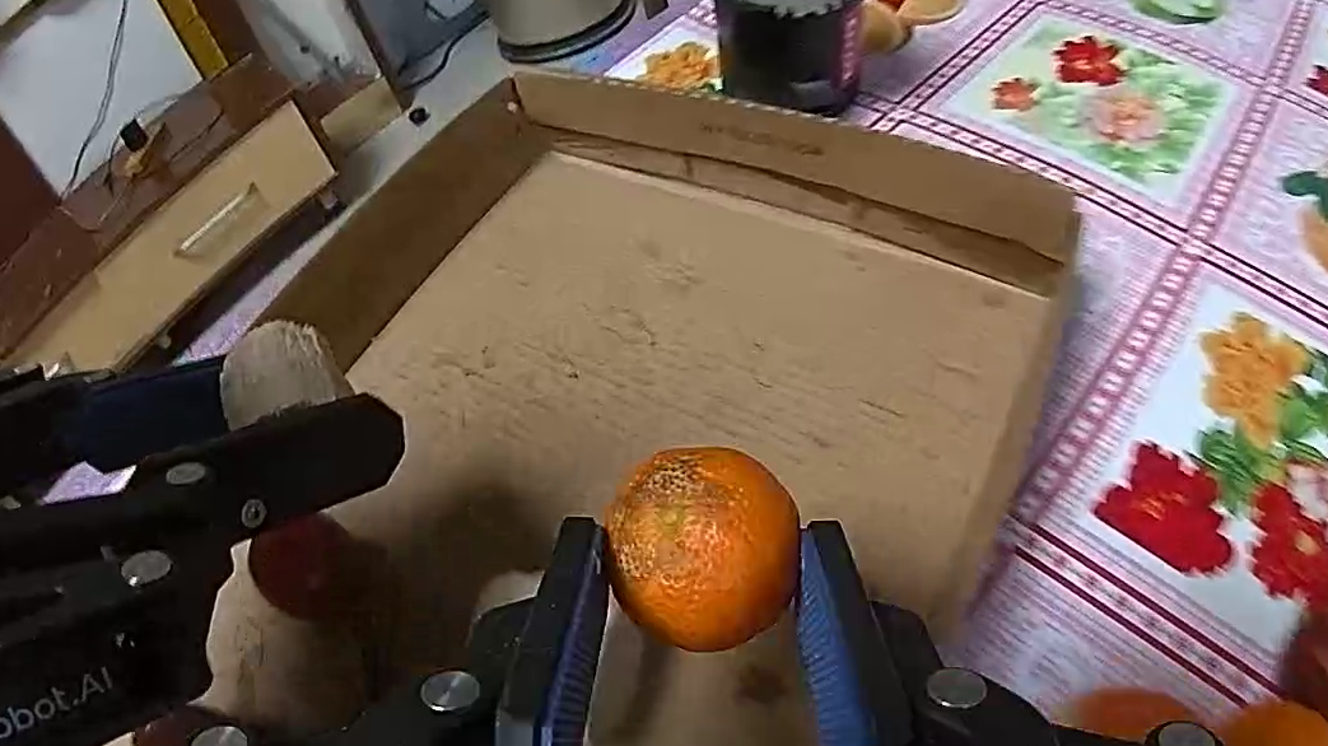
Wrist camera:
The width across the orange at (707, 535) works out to 2.8 centimetres.
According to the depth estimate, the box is 25.1 centimetres from the camera.
